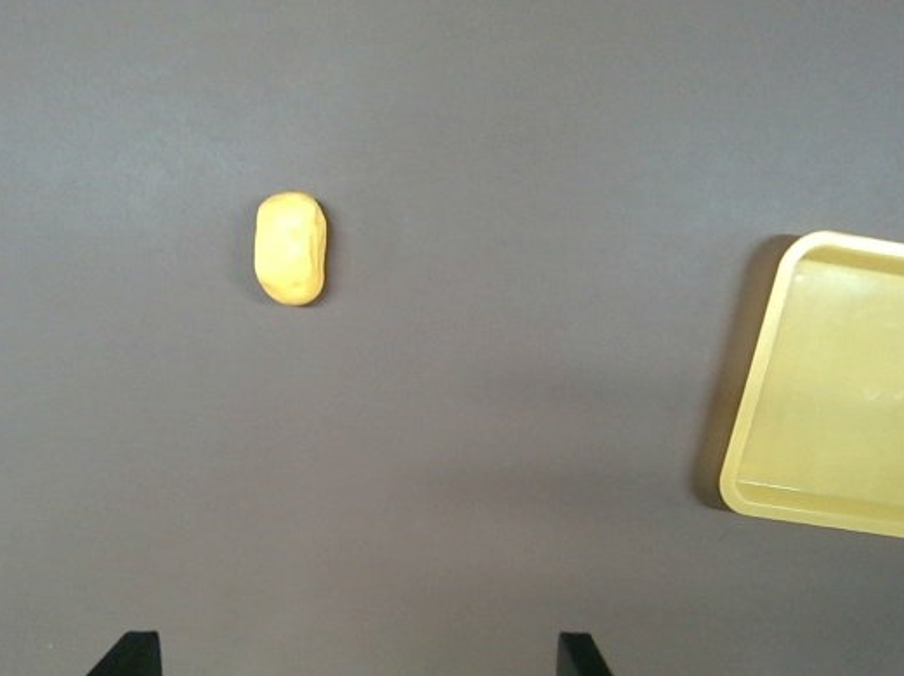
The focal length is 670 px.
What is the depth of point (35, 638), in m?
0.689
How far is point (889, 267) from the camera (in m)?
0.593
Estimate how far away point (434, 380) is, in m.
0.623
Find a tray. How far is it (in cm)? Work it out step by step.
Pixel: (842, 432)
Edge pixels: (833, 525), (874, 240)
Apparent span = sqrt((874 - 833)^2 + (525 - 240)^2) = 288 px
Real span ≈ 26.0 cm
Distance from the camera = focal length * real span / apparent span = 670 * 26.0 / 288 = 60.5 cm
